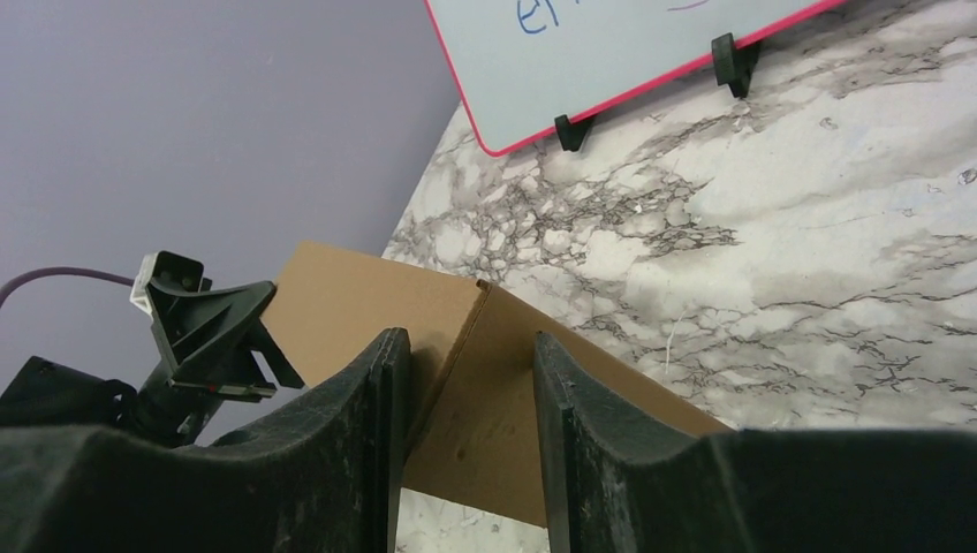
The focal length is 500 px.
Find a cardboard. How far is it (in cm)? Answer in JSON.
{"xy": [350, 294], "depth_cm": 21.4}
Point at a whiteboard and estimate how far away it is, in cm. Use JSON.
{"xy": [551, 58], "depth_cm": 43.9}
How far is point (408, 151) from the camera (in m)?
0.810
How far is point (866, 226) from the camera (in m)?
0.244
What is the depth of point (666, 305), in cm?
31.7
